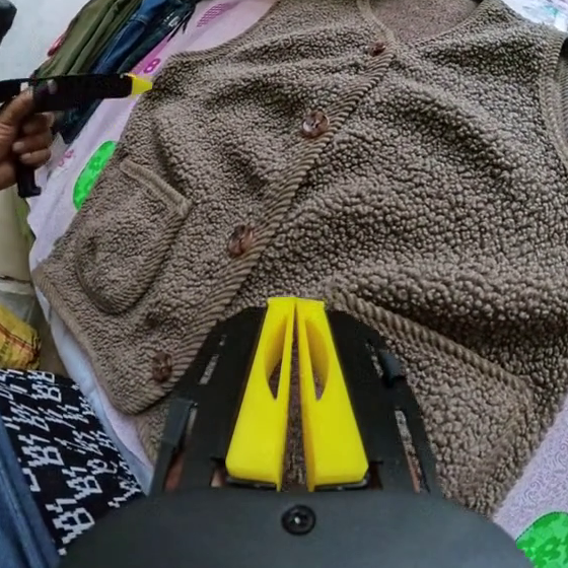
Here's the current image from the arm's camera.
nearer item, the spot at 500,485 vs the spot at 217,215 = spot at 500,485
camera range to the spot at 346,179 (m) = 0.21
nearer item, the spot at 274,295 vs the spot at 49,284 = spot at 274,295
